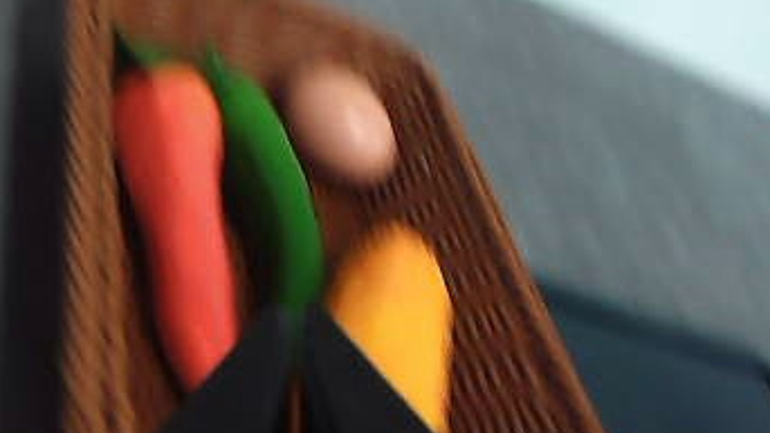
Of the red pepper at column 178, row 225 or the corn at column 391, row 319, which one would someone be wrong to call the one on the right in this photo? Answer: the red pepper
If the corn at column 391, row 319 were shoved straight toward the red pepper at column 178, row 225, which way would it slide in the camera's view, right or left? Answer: left
